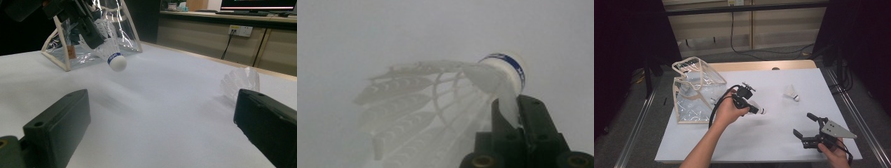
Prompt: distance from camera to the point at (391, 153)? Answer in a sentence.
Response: From the look of it, the point at (391, 153) is 17.0 cm from the camera.

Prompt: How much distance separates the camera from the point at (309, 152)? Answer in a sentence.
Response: The point at (309, 152) has a depth from the camera of 17.9 cm.

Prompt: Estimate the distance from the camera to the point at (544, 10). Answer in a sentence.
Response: In this image, the depth of the point at (544, 10) is roughly 24.2 cm.

